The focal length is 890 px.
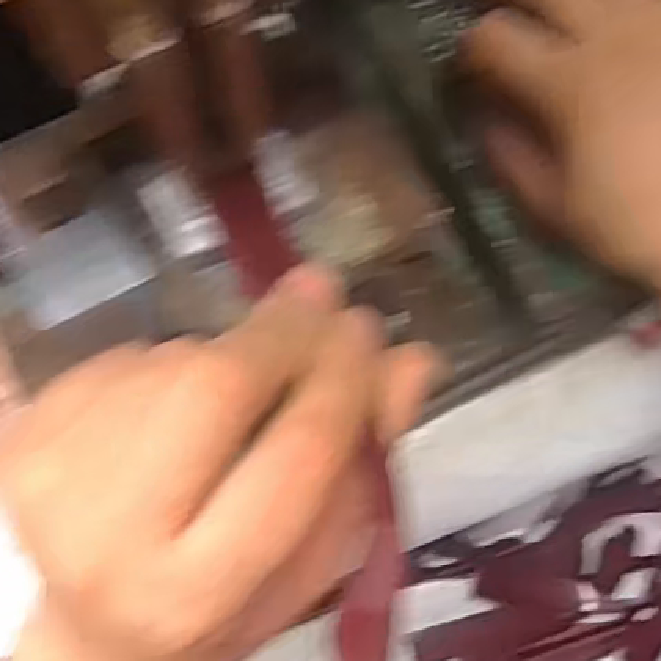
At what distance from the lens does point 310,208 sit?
24.3cm

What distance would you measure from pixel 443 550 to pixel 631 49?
0.272 meters

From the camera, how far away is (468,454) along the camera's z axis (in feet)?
1.374

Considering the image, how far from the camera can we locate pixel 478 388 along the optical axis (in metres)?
0.394

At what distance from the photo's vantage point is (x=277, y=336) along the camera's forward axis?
0.628ft

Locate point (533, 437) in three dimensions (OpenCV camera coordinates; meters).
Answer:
(0.095, 0.051, 0.421)

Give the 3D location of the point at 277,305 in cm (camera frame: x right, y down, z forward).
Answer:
(-1.2, -0.5, 20.6)

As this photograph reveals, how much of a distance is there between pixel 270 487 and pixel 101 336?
80mm

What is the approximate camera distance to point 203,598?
0.588ft

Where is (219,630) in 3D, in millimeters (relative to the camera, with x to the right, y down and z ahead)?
(-24, 65, 187)

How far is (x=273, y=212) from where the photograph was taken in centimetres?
23.9

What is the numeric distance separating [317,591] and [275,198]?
0.103m

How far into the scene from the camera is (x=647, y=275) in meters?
0.341

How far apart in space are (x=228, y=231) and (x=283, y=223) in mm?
15

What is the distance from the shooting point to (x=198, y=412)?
18.1 cm

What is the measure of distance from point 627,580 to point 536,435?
0.148m

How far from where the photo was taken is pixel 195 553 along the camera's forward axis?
7.01 inches
